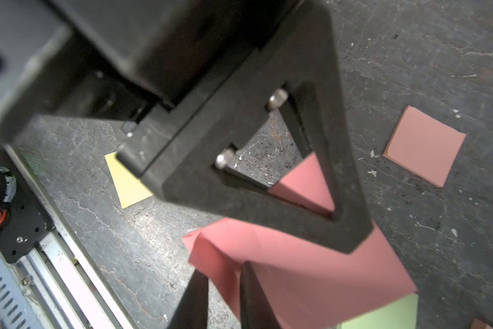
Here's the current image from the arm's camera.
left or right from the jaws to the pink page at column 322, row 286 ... right
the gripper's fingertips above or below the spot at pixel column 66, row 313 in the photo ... above
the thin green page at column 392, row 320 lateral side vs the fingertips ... right
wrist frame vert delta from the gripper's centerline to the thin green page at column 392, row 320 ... down by 0.18 m
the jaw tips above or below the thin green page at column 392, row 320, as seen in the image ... above
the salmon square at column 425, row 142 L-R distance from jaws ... right by 0.27 m
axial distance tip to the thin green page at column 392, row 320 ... 0.07 m
